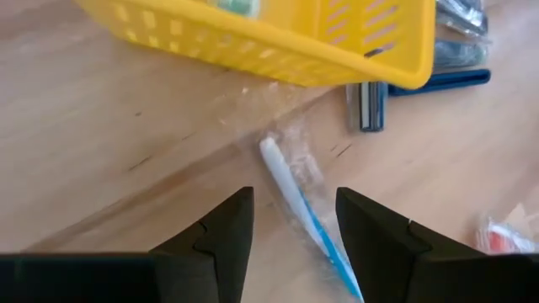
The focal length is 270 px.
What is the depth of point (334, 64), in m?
0.07
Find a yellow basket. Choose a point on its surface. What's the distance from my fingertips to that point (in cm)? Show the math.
Where the fingertips would meet: pixel (297, 201), depth ≈ 11.0 cm
Yellow basket: pixel (278, 38), depth ≈ 6.4 cm
Forward = object depth - fingertip depth = 6.4 - 11.0 = -4.6 cm
Right of the fingertips ≈ -0.9 cm
Down from the fingertips ≈ -4.6 cm
Total distance = sqrt(forward^2 + right^2 + down^2) = sqrt((-4.6)^2 + (-0.9)^2 + (-4.6)^2) = 6.6 cm
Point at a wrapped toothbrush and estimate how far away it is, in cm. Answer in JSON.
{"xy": [299, 211], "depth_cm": 12.6}
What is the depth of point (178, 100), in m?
0.11
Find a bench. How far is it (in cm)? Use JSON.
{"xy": [110, 151], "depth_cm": 9.7}
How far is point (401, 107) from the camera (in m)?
0.15
